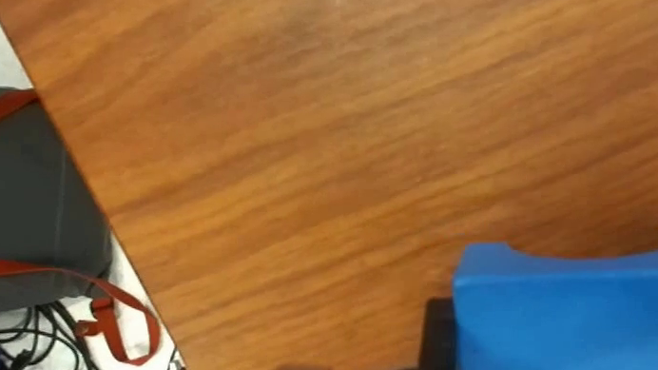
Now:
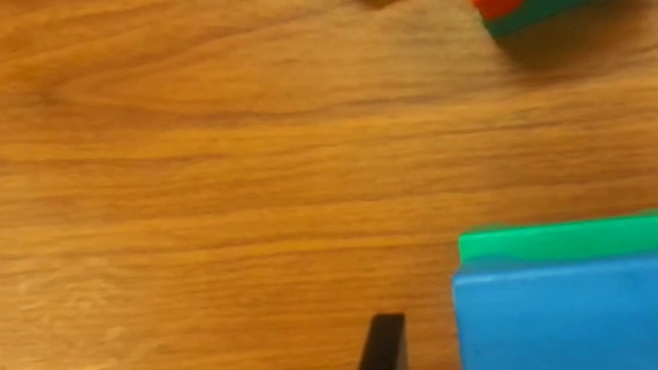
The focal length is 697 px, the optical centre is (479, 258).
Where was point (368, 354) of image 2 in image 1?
on the gripper
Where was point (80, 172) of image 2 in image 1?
[365, 141]
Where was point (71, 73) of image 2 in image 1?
[318, 9]
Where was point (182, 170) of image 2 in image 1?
[506, 90]
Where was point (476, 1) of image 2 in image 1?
out of view
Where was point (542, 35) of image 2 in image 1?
out of view
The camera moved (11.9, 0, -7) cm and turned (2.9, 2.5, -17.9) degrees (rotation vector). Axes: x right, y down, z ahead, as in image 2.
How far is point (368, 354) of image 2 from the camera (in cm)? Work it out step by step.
In image 1: it moves with the camera, so can't triangulate
Estimated depth: about 13.3 cm
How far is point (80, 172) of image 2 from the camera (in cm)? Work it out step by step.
In image 1: (365, 141)
Lens distortion: small
Corrected for the turn = (365, 141) rotated by (-2.9, -2.5, 17.9) degrees = (371, 142)
Parallax in x = 371 - 80 = 291 px
Pixels from centre = 371 - 479 = -108 px
Depth = (focal length * move right - pixels from centre * move ahead) / parallax = (697 * 11.9 - (-108) * (-7)) / 291 = (8294.3 - 756) / 291 = 7538.3 / 291 = 25.9 cm
